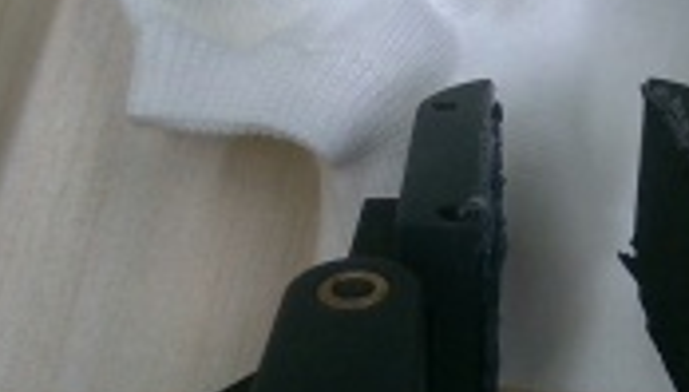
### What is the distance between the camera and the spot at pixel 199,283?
Looks like 130 millimeters.

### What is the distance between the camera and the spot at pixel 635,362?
Looks like 109 millimeters.

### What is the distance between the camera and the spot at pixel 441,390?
Looks like 78 millimeters.

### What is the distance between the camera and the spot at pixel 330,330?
Looks like 67 millimeters.

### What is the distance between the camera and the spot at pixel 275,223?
Looks like 131 millimeters.

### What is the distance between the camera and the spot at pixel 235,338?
Looks like 129 millimeters.

